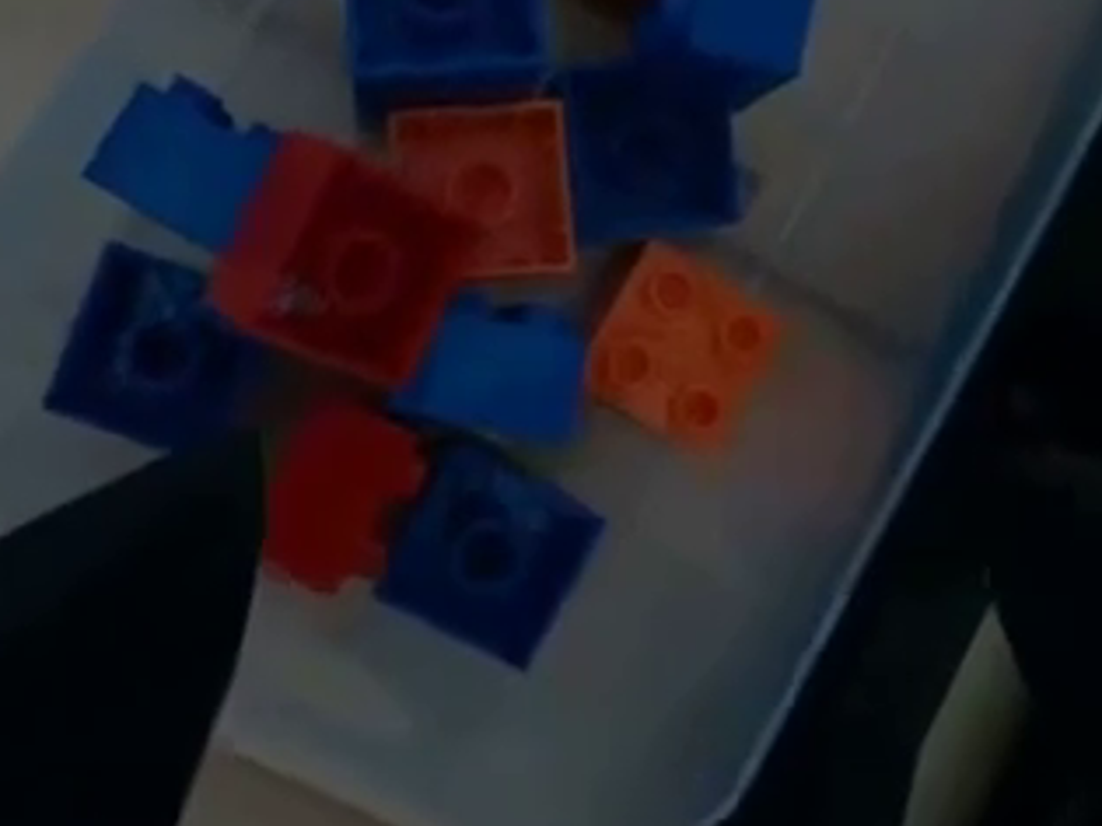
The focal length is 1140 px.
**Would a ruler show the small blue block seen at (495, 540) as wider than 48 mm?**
Nope

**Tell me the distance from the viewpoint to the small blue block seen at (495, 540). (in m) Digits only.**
0.210

